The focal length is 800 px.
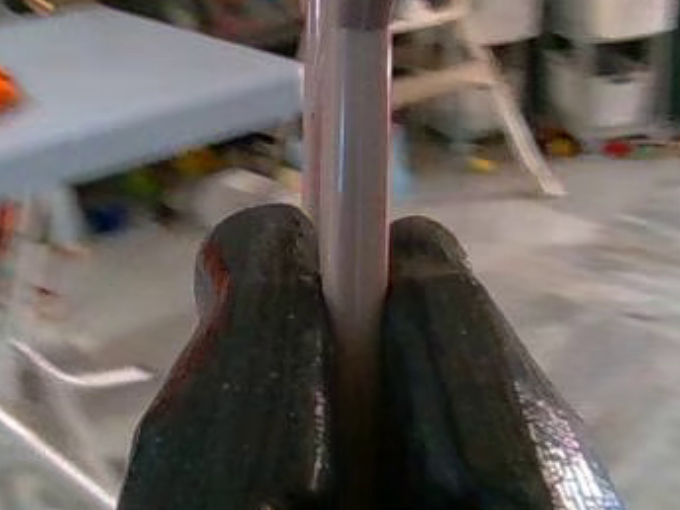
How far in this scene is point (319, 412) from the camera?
0.06 meters

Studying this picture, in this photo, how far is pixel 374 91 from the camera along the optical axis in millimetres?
79

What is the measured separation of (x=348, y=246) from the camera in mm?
78

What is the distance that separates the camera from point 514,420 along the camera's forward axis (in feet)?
0.21

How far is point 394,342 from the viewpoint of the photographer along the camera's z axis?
74 millimetres

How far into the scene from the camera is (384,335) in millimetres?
76

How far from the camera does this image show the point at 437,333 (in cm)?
7.2

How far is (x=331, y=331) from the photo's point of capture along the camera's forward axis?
7.7 centimetres

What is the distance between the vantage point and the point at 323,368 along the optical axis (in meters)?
0.07
